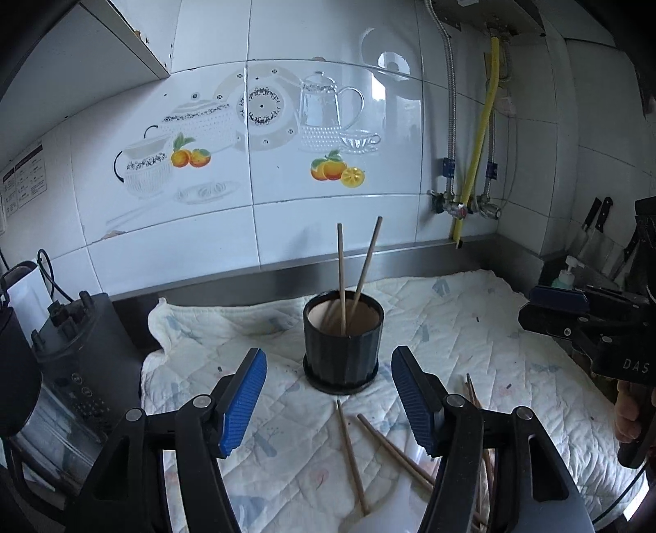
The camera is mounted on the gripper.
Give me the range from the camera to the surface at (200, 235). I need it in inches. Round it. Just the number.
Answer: 14
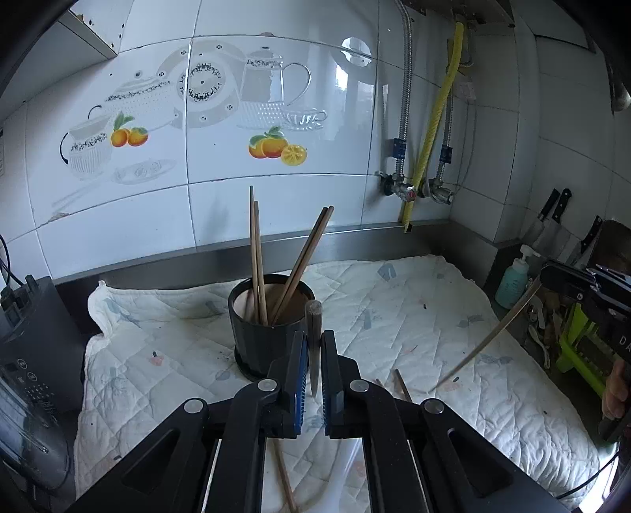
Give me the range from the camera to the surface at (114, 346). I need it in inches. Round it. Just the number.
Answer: 11
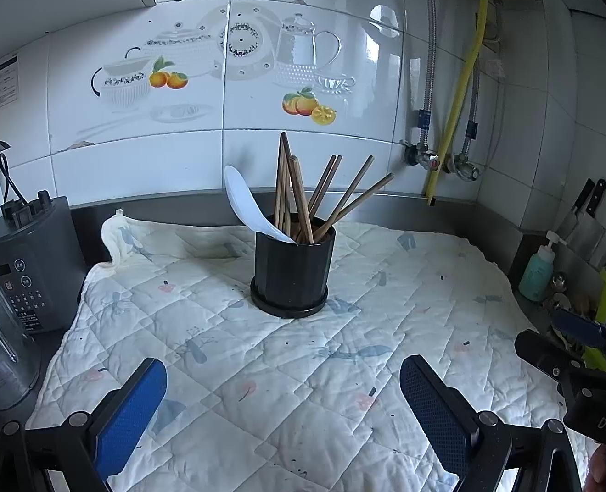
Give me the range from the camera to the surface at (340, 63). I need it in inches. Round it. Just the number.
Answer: 17
